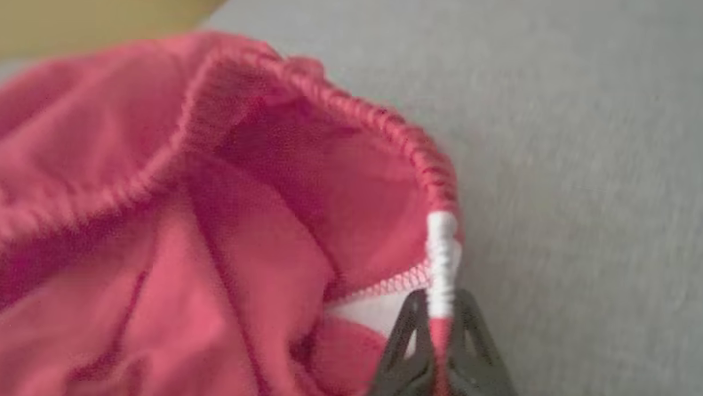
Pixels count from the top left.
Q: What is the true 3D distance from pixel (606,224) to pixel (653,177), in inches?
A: About 0.8 in, straight-line.
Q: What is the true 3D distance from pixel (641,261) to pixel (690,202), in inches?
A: About 0.9 in, straight-line.
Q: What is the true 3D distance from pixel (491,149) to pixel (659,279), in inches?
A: About 3.0 in, straight-line.
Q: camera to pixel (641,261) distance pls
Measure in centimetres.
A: Close to 12.6 cm.
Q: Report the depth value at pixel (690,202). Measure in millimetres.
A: Depth: 121 mm.
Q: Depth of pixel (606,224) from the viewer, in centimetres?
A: Maybe 13.7 cm.
